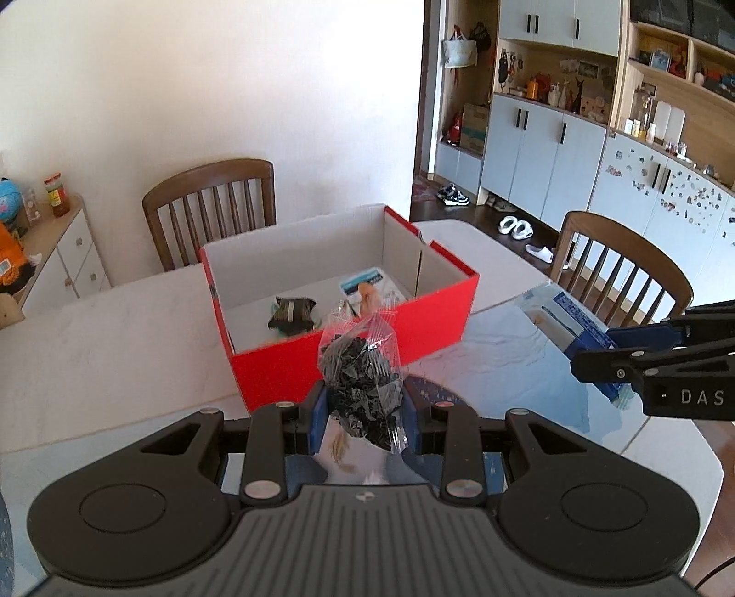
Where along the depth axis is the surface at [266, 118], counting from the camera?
39.2 inches
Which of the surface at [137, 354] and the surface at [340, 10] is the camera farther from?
the surface at [340, 10]
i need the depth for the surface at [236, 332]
17.4 inches
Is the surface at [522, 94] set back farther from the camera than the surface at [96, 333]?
yes
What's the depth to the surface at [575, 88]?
67.3 inches
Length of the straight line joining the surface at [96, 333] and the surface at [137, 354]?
4.4 inches
